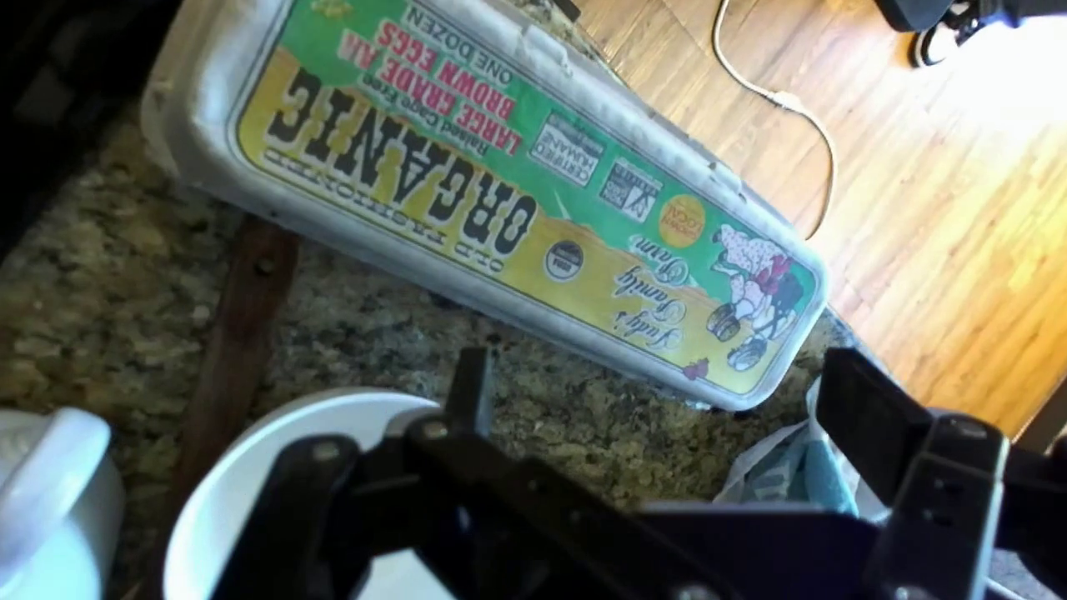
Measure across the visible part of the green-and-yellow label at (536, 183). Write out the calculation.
True span ≈ 6.8 cm
Endpoints: (491, 280), (573, 106)
Span in the image = √((573 - 491)² + (280 - 106)²) = 192 px
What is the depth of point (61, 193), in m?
0.216
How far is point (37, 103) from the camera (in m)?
0.200
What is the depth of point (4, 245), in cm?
21.1
